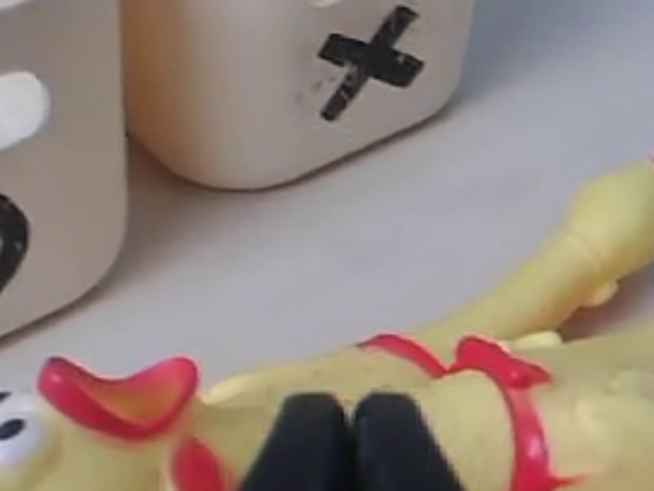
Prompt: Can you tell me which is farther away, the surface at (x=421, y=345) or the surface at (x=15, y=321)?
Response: The farther one is the surface at (x=15, y=321).

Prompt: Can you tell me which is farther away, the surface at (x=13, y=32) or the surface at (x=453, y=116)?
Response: The farther one is the surface at (x=453, y=116).

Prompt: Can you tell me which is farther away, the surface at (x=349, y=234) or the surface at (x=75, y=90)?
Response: The farther one is the surface at (x=349, y=234).

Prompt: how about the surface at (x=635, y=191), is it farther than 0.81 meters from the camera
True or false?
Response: False

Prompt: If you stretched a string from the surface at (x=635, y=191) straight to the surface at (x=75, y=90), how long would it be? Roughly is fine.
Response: My estimate is 0.20 meters.

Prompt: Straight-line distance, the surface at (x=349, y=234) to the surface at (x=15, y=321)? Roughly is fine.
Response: Just about 0.14 meters.

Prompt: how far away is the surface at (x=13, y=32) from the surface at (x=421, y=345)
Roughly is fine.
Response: The distance is about 0.16 meters.

